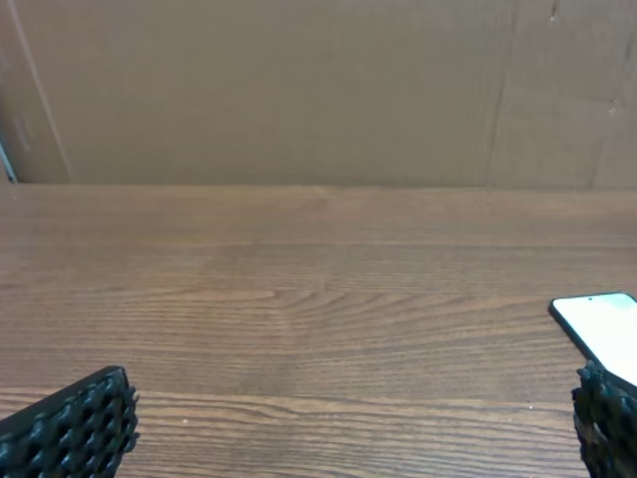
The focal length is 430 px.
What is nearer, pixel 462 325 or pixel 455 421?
pixel 455 421

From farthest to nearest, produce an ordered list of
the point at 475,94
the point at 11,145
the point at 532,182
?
the point at 11,145
the point at 532,182
the point at 475,94

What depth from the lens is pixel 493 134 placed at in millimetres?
567

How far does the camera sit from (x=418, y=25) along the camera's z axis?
0.517m

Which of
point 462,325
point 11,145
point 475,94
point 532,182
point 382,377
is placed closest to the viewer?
point 382,377

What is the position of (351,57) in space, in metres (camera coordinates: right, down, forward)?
(0.042, -0.231, 0.547)

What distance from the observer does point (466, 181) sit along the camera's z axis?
605mm

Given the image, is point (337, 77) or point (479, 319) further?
point (337, 77)

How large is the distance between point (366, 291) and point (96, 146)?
1.672ft

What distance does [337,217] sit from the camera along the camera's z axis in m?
0.538

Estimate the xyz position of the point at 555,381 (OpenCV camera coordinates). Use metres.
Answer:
(0.171, 0.103, 0.300)

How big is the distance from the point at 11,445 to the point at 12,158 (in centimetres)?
82.8

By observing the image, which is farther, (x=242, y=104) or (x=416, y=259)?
(x=242, y=104)

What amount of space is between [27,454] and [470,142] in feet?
1.943

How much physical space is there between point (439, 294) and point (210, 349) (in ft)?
0.679

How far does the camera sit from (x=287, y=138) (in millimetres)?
613

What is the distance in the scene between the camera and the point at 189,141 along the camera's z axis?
2.091ft

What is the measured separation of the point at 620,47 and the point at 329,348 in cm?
50.2

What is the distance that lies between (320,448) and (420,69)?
459 mm

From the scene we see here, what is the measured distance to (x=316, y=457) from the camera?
0.862ft

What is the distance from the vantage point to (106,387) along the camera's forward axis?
85mm

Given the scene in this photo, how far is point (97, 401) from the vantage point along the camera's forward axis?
0.081 metres

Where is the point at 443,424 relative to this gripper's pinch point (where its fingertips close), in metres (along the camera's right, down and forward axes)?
(0.077, 0.087, 0.181)

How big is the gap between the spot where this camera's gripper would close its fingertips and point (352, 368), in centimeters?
23.7

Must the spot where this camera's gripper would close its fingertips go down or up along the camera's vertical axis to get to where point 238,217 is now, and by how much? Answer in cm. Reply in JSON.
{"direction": "up", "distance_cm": 6.1}

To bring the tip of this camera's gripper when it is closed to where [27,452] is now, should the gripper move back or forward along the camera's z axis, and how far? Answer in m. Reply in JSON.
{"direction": "back", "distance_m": 0.029}

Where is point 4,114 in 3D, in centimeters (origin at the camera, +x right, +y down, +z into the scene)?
(-48.6, -19.3, 69.5)
